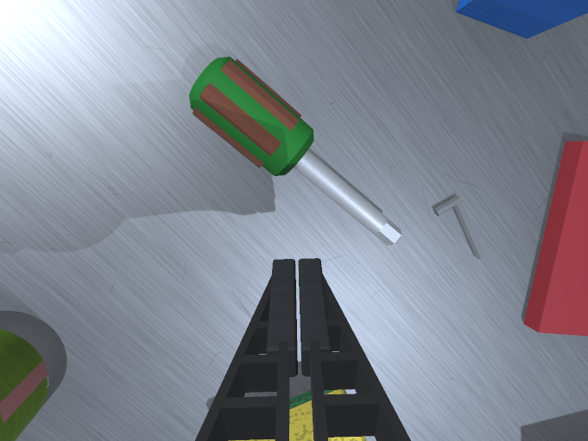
### I wonder which is closer to the gripper fingertips, the hex key or the screwdriver.
the screwdriver

### would 50 mm of forward travel leave the gripper short of the spot at x=467, y=58
yes

### would 20 mm of forward travel leave the gripper short of the spot at x=529, y=328
yes

### The spot at x=467, y=58 is the target. How far do I shift sideways and vertically to align?
83 mm right, 62 mm up

### You're trying to reach the spot at x=114, y=180. Move left or right?
left

### Looking at the image, how far left or right of the fingertips is the spot at x=529, y=328?
130 mm right

### In this picture, how far from the camera is the spot at x=114, y=180?
roughly 150 mm

### Give the vertical distance between the gripper's pointing direction and the spot at x=114, y=180 in the hand-mounted camera view.
17 mm up

